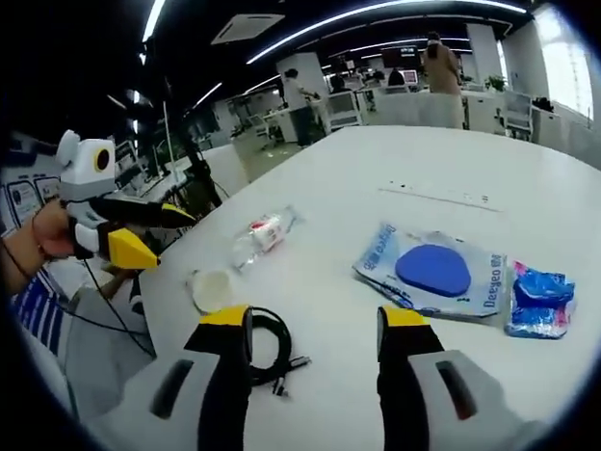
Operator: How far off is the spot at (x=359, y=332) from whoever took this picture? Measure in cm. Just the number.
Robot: 21.1
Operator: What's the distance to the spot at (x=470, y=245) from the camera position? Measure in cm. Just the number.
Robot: 21.8
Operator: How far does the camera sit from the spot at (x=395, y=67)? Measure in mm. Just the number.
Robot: 2144
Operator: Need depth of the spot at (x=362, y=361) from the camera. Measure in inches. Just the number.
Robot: 7.1
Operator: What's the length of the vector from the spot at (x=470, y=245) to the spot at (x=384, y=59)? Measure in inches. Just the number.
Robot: 133.1
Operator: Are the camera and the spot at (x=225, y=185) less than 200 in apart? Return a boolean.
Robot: True
